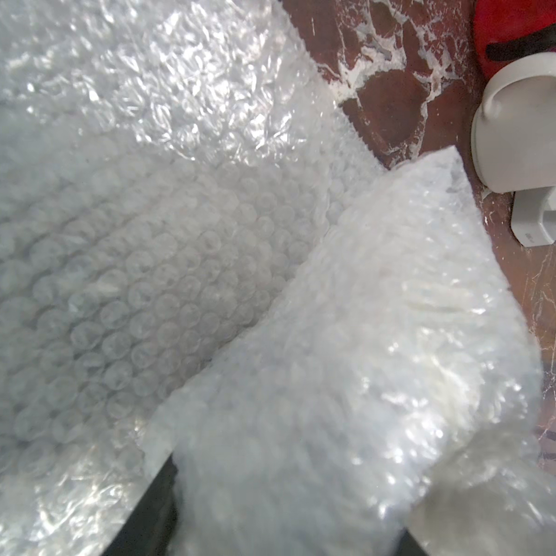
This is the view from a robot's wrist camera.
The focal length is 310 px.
[INFO] the white mug at (553, 116) left or right of hand: right
[INFO] jaw tips to the bubble wrap at (90, 170) forward along the gripper's pointing direction: 0.05 m
[INFO] end effector aim correction toward the bubble wrap at (90, 170): left: 0.06 m, up: 0.07 m
[INFO] side shift to align with the red mug at (519, 28): right: 0.19 m
[INFO] depth reading for the red mug at (519, 28): 0.23 m
[INFO] Image vertical correction to aim the jaws at the red mug at (519, 28): up
[INFO] TCP advance needed to reach the white mug at (553, 116): 0.18 m
